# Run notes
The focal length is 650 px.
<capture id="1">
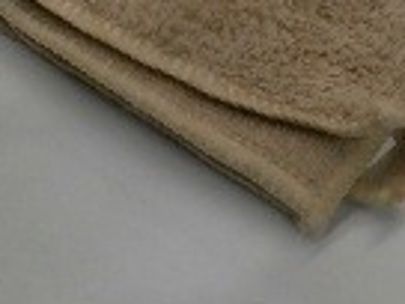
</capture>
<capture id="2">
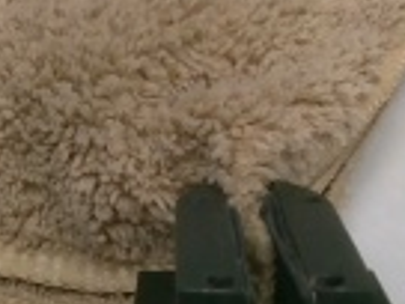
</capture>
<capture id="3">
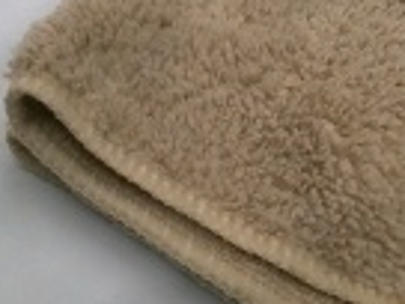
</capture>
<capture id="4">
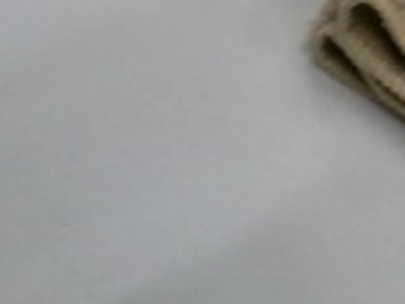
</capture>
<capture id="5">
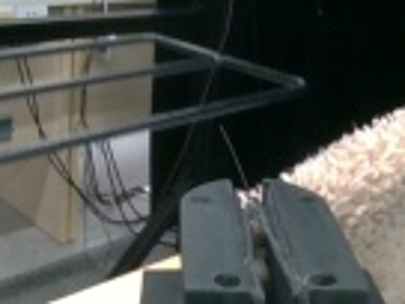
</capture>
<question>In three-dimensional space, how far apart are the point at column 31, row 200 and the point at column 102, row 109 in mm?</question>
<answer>395</answer>
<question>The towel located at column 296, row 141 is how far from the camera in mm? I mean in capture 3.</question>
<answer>152</answer>
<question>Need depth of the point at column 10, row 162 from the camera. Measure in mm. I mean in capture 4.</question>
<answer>155</answer>
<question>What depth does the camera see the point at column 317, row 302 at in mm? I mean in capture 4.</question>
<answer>148</answer>
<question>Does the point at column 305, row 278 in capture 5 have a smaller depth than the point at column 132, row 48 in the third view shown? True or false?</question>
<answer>true</answer>
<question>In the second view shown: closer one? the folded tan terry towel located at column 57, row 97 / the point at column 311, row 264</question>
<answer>point at column 311, row 264</answer>
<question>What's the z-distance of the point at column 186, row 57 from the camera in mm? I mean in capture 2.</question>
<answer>166</answer>
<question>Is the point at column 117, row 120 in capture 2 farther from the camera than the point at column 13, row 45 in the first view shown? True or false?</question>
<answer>false</answer>
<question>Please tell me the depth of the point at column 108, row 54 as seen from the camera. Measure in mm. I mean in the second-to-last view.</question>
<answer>180</answer>
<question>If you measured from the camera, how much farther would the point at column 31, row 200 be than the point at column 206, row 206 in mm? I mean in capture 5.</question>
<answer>1804</answer>
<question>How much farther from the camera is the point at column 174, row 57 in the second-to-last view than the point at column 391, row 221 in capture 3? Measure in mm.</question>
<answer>37</answer>
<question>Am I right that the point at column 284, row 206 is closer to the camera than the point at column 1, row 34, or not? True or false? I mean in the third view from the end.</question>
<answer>true</answer>
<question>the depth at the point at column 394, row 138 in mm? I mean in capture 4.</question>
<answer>181</answer>
